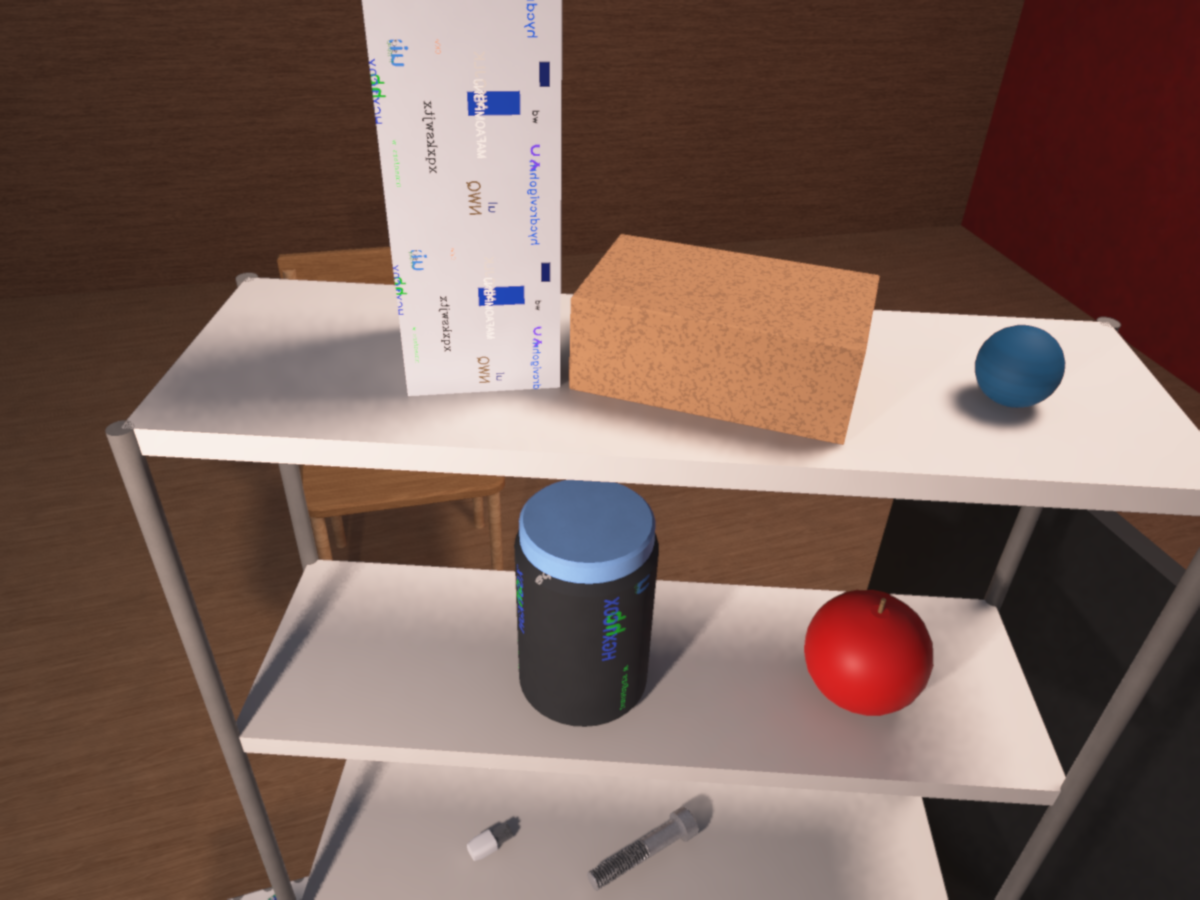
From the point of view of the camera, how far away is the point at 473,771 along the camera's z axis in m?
0.78

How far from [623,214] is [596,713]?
3.63m

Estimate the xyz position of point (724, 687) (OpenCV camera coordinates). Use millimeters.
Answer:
(80, 154, 580)

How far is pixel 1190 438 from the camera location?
0.42 m

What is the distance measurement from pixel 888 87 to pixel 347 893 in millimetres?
4031

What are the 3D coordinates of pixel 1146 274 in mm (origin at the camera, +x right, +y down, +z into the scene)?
(2070, -665, 3399)

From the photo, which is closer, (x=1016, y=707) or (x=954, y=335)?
(x=954, y=335)

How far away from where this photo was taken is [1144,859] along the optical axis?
0.68 meters

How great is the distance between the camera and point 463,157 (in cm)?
36.7

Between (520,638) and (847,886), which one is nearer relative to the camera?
(520,638)

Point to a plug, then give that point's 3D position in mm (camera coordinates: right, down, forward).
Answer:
(489, 841), at (-88, 312, 716)

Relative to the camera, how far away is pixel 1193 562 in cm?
41.8

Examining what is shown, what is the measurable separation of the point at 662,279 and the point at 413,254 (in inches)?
4.62

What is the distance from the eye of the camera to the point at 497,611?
627 mm

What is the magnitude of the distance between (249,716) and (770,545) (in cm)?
208.9

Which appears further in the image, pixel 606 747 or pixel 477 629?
pixel 477 629

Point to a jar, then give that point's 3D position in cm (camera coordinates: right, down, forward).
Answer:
[585,600], at (-0.8, 8.1, 48.1)

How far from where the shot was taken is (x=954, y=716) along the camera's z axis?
56.7 cm

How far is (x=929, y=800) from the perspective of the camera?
3.107 feet
